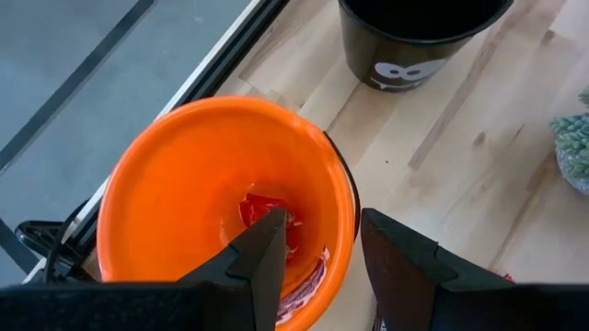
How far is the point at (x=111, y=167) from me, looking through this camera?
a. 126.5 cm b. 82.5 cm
a.

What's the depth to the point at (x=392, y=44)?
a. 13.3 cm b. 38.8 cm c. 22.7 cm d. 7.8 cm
c.

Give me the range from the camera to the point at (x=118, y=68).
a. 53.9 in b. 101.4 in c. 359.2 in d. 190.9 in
a.

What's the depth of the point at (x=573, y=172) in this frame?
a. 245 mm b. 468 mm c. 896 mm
a.

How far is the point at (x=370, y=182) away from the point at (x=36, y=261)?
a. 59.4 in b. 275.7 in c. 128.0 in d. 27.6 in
a.

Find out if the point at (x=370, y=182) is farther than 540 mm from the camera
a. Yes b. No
b.

